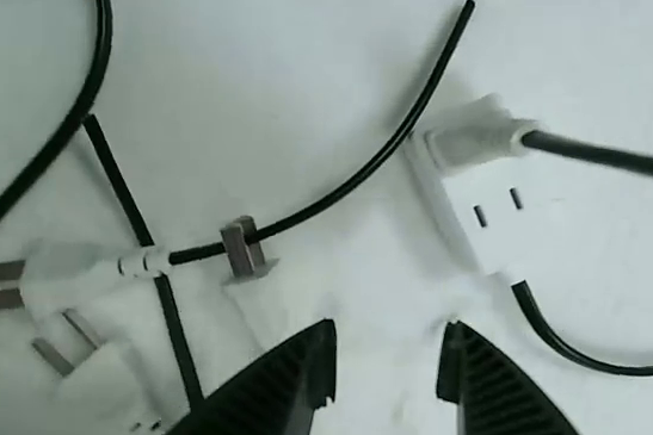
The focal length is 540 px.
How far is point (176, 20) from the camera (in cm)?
16.4
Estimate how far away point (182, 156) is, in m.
0.169
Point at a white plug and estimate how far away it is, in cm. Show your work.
Pixel: (479, 211)
Edge pixels: (457, 256), (475, 102)
Size in the image = sqrt((475 - 457)^2 + (256 - 102)^2) = 155 px
Physical size ≈ 4.9 cm
Depth = focal length * physical size / size in the image = 540 * 4.9 / 155 = 17.1 cm
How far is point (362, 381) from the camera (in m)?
0.181
